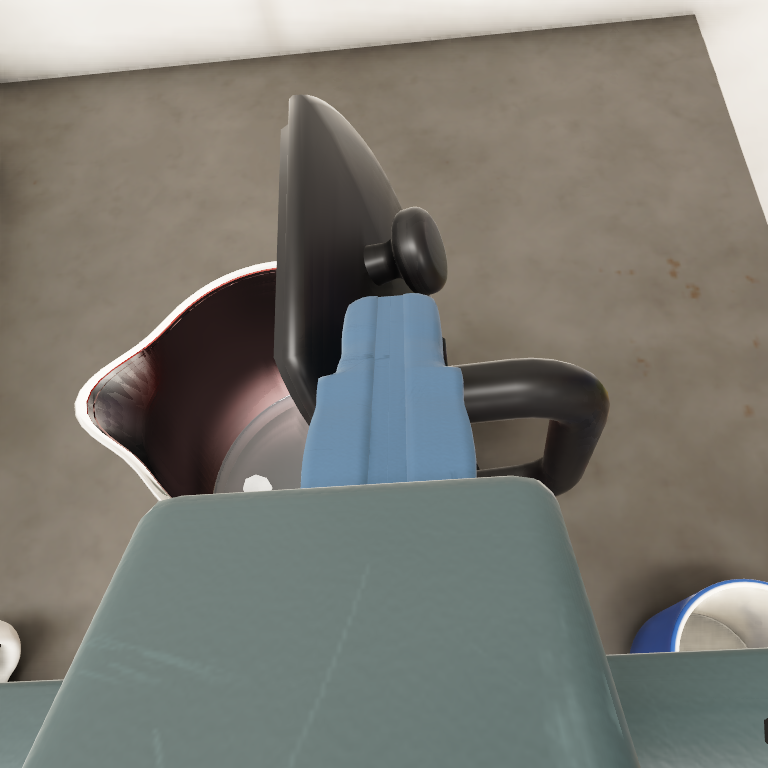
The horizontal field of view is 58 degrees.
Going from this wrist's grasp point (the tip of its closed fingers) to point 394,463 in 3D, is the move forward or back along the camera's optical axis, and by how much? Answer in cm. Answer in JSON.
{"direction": "back", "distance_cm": 6.2}

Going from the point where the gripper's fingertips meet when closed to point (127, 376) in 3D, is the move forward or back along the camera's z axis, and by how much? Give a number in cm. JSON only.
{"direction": "forward", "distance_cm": 11.2}

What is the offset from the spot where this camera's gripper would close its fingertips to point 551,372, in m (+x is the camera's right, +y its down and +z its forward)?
(0.062, 0.010, 0.095)

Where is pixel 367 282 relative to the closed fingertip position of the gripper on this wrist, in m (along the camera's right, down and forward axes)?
(-0.007, -0.013, 0.018)

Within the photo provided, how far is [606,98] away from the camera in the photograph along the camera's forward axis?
1.945 feet

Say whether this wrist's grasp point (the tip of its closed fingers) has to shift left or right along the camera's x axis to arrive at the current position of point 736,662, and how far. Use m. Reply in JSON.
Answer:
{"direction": "right", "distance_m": 0.028}

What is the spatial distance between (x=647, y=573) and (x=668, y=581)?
1.3 cm

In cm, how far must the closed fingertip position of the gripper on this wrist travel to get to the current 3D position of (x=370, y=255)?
2.9

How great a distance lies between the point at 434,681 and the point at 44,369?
554 millimetres

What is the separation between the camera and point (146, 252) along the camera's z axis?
56.3cm

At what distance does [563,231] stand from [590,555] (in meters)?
0.25

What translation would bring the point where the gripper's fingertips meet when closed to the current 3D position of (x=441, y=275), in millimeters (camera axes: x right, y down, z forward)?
(13, -15, 16)

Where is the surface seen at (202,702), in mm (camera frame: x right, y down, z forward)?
(-10, 17, 36)

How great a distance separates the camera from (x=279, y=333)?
0.16 m

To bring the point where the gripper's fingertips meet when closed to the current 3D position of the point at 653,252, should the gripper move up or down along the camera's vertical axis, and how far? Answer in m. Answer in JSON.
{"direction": "up", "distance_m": 0.086}

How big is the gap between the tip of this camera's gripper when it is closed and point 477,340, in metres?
0.34

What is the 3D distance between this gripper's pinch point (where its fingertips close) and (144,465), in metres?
0.14

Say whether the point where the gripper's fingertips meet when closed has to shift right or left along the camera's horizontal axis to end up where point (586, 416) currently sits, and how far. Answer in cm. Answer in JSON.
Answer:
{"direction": "right", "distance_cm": 7.8}

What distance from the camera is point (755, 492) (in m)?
0.44

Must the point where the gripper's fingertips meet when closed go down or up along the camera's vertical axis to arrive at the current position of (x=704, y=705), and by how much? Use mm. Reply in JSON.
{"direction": "down", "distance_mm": 41}
